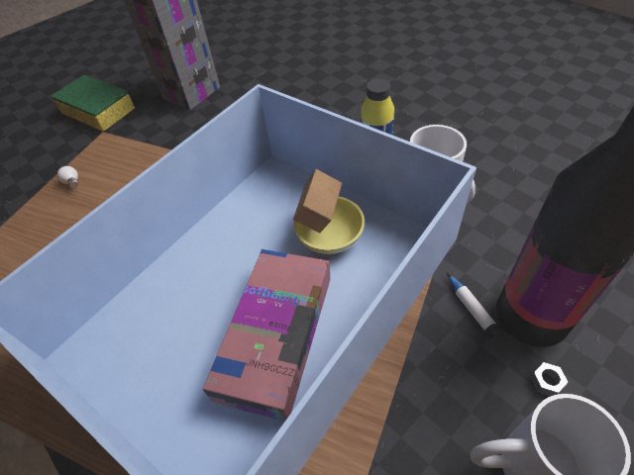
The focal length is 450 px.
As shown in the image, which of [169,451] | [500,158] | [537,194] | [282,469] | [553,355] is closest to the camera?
[282,469]

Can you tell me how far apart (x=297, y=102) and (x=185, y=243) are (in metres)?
0.23

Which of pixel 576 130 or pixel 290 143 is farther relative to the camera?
pixel 576 130

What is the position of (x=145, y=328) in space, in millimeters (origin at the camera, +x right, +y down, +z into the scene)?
(-194, 102, 507)

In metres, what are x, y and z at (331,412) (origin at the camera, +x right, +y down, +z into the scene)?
(0.013, 0.158, 0.406)

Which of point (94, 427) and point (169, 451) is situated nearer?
point (94, 427)

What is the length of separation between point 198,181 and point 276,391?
28.6cm

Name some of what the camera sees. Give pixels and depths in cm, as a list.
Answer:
- box (317, 201): 51.3 cm
- bowl (335, 231): 57.0 cm
- marker (475, 308): 48.3 cm
- nut (554, 374): 43.9 cm

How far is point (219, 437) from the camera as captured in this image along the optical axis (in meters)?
0.43

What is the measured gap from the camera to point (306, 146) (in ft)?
2.00

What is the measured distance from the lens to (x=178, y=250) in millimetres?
573

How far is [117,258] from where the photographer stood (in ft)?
1.69

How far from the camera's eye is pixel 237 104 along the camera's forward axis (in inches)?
22.23

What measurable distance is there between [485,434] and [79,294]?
1.443 feet

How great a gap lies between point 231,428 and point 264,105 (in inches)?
15.73

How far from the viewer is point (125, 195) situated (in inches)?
19.04

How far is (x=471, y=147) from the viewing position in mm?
659

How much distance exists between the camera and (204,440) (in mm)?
427
